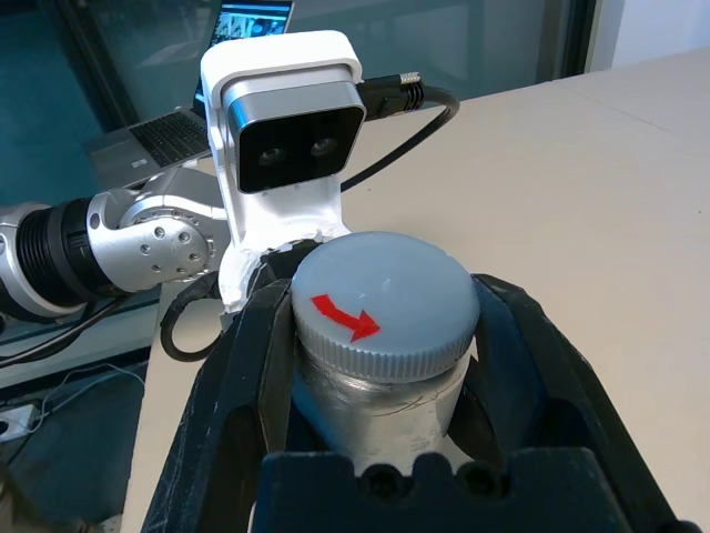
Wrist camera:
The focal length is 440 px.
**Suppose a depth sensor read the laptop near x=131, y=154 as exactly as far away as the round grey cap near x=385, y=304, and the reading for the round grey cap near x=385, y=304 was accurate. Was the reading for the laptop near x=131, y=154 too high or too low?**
too low

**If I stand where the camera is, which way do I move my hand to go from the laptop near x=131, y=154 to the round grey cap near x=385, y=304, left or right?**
right

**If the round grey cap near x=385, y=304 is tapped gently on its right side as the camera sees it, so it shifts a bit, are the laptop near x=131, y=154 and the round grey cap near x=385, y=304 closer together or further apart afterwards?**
closer together

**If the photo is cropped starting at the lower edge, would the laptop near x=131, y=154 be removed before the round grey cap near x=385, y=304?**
no

